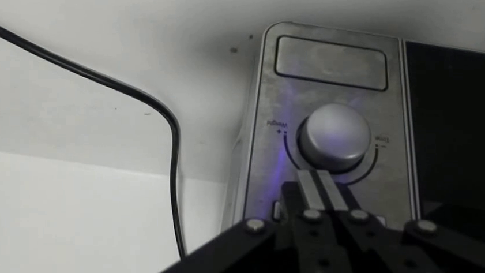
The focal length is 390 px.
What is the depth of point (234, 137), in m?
0.38
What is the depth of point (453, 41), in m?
0.24
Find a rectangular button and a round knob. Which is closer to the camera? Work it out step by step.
Rectangular button: at (319, 60), depth ~ 20.9 cm
Round knob: at (334, 137), depth ~ 17.8 cm
Depths: 17.8 < 20.9
Answer: round knob
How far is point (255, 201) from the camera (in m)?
0.17
